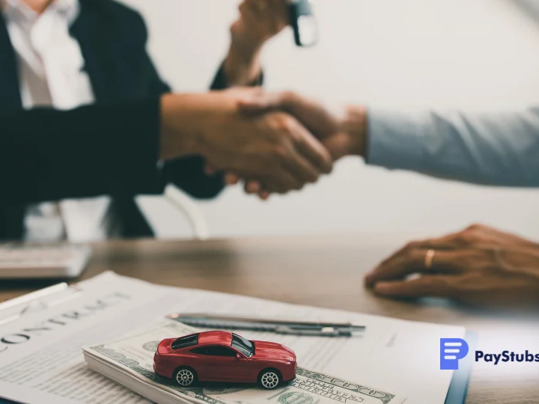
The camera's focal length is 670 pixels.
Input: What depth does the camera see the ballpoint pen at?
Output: 44.8 centimeters
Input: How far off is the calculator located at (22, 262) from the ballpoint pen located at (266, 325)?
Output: 25.2 centimeters
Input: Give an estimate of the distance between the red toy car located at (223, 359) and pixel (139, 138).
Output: 36.8 centimeters
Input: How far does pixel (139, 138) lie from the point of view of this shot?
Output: 67.6 centimeters
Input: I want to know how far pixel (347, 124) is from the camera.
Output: 80.4 centimeters
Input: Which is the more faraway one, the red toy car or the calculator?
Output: The calculator
